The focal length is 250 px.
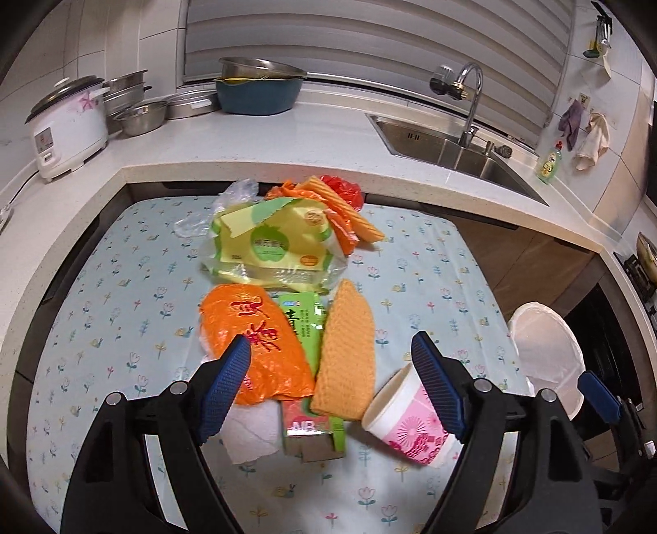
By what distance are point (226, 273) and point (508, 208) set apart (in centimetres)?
56.3

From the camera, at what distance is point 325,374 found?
19.6 cm

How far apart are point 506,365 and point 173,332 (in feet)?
1.354

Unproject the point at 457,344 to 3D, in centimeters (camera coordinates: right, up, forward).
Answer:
(15.9, -9.6, 27.4)

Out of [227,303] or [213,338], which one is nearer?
[213,338]

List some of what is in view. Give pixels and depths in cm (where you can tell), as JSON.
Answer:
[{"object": "pink paper cup", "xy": [405, 419], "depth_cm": 16.9}, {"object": "blue basin", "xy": [257, 93], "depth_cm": 53.4}, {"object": "rice cooker", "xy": [66, 123]}, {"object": "green box", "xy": [312, 332], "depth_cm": 24.8}, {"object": "yellow-green bag", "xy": [271, 242], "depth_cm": 28.6}, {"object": "red bag", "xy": [343, 191]}]

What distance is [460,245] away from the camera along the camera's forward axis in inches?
16.46

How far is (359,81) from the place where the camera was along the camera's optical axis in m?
0.752

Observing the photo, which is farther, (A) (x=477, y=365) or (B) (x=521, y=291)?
(B) (x=521, y=291)

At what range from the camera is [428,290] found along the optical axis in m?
0.331

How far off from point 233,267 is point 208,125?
47.1 centimetres

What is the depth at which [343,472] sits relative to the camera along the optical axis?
168 millimetres

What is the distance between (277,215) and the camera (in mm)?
260

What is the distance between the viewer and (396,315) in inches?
11.63

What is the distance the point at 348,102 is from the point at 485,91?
0.614 metres

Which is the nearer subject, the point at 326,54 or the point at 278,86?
the point at 278,86

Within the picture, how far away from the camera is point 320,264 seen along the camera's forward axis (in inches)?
11.51

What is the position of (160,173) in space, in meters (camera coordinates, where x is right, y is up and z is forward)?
(-0.319, 0.176, 0.377)
